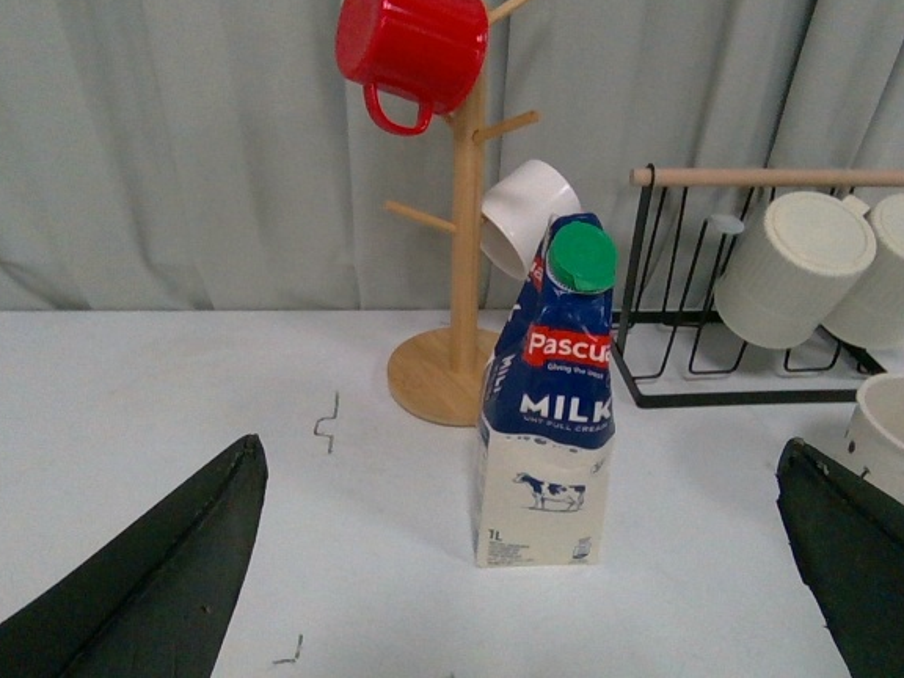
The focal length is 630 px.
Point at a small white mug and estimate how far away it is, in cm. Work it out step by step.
Pixel: (796, 261)
Edge pixels: (736, 331), (850, 198)
Size in pixels = sqrt((850 - 736)^2 + (331 - 198)^2) = 175 px
Physical size: about 12.5 cm
Depth = focal length * physical size / size in pixels = 630 * 12.5 / 175 = 45.0 cm
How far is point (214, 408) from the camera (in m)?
0.501
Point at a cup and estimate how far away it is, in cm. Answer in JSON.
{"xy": [410, 35], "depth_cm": 34.3}
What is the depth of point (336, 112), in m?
0.500
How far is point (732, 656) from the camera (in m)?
0.335
